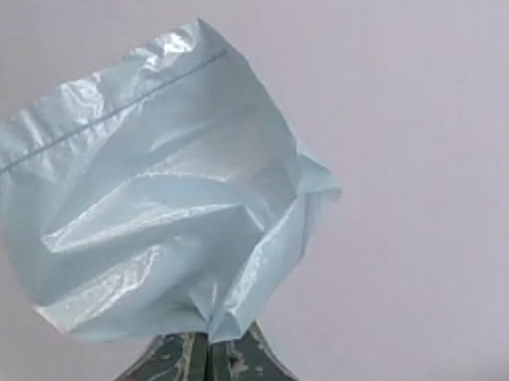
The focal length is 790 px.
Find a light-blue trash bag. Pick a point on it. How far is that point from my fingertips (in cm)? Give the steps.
Where the fingertips would meet: pixel (212, 310), depth ≈ 14.9 cm
Light-blue trash bag: pixel (159, 195), depth ≈ 11.4 cm
Ahead = object depth - fingertip depth = 11.4 - 14.9 = -3.5 cm
Right of the fingertips ≈ -0.7 cm
Down from the fingertips ≈ -2.1 cm
Total distance = √(ahead² + right² + down²) = √((-3.5)² + (-0.7)² + (-2.1)²) = 4.1 cm
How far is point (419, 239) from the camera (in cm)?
62.2
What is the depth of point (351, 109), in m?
0.594
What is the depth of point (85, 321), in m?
0.114
